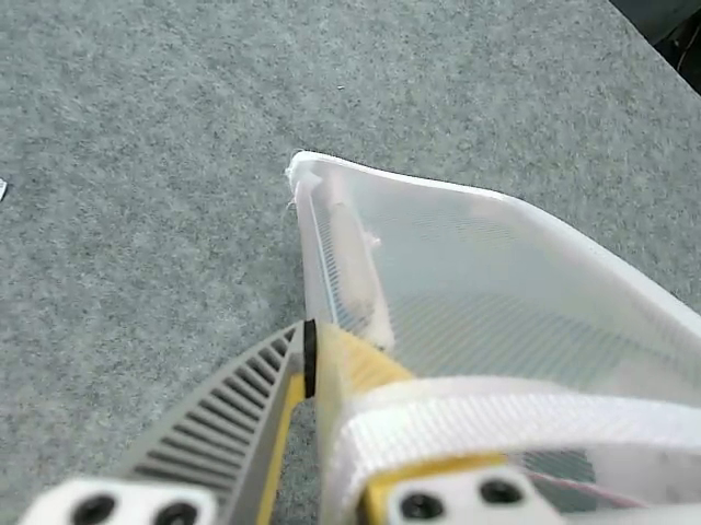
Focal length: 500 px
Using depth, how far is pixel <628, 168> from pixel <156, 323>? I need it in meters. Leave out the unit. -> 0.359
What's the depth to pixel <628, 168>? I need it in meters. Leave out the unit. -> 0.387
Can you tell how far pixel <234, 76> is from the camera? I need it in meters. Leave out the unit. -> 0.318
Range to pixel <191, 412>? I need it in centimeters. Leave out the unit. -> 9.3
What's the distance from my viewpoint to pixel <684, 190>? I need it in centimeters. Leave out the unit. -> 39.8
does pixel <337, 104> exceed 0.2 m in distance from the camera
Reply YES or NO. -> YES
